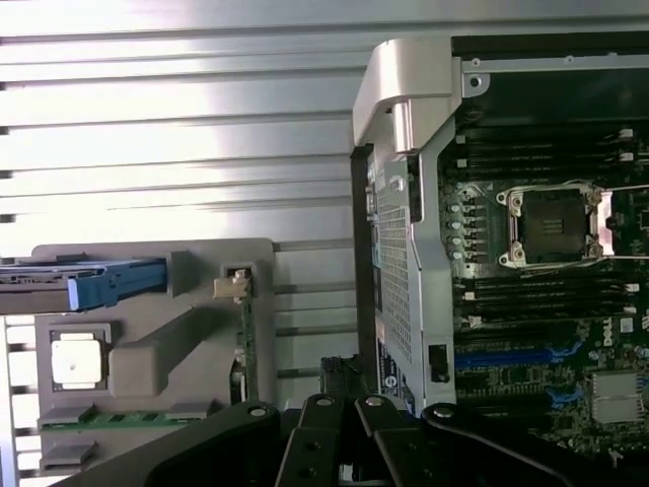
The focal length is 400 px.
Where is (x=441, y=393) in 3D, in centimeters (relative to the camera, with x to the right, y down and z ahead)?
(6.2, 7.6, 20.7)

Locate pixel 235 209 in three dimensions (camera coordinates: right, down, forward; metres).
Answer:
(-0.081, -0.036, 0.369)

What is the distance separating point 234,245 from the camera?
36.5 cm

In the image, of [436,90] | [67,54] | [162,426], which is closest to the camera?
[436,90]

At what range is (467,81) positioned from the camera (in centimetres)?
20.5

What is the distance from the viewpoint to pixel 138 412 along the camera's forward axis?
36.0 cm

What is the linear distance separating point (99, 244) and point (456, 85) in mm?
325

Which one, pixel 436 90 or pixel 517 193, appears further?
pixel 517 193

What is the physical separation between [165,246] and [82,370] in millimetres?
130

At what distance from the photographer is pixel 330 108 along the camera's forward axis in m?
0.366

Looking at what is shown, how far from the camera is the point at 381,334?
32.9 cm

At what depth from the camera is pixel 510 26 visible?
0.364 m

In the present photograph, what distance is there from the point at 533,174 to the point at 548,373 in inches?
7.20

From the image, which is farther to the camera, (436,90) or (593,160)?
(593,160)

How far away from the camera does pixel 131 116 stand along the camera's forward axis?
1.190 feet

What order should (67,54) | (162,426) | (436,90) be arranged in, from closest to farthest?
(436,90) → (162,426) → (67,54)

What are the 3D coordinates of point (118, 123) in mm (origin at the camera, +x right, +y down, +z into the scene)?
(-189, -115, 363)

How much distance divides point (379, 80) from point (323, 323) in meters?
0.231

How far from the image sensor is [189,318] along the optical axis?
32.1cm

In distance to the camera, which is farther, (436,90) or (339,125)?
(339,125)

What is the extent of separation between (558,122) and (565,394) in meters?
0.244

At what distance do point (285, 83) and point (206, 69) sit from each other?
0.240 ft

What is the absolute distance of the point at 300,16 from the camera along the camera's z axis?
36.2cm
